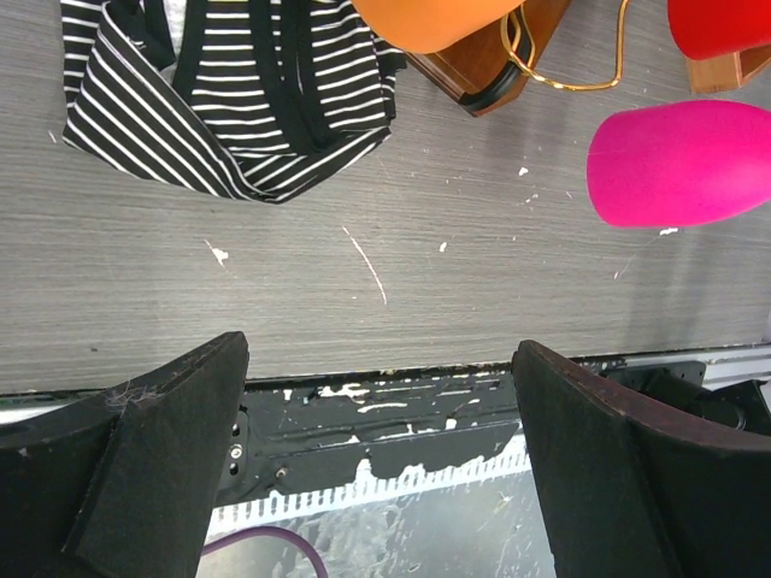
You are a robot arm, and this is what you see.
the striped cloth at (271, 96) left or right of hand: left
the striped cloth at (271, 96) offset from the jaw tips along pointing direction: 21.5 cm
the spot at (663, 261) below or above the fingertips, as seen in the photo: above
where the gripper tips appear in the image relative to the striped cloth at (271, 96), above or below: below
